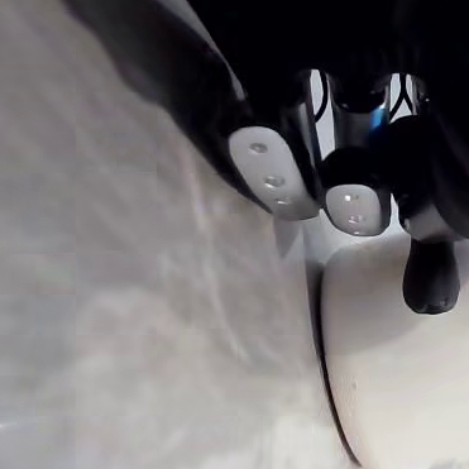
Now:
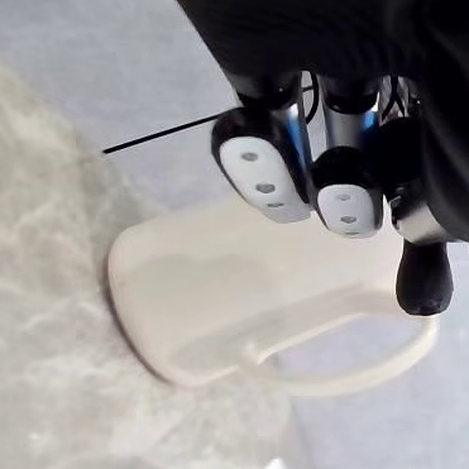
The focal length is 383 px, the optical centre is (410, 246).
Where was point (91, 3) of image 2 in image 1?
hidden
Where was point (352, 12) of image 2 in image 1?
on the gripper
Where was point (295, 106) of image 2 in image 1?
on the gripper
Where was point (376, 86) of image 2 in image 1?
on the gripper
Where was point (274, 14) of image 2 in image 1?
on the gripper
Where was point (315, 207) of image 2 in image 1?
on the gripper
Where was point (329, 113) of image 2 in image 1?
on the gripper
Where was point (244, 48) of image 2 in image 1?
on the gripper
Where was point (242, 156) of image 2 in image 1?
on the gripper
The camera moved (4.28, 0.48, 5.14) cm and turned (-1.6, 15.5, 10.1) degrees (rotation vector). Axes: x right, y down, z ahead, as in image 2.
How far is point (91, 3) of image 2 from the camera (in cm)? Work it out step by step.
Match in image 1: hidden, so can't triangulate
Estimated depth: about 47.4 cm
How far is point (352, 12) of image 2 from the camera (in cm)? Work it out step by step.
Match in image 1: it moves with the camera, so can't triangulate
Estimated depth: about 6.3 cm
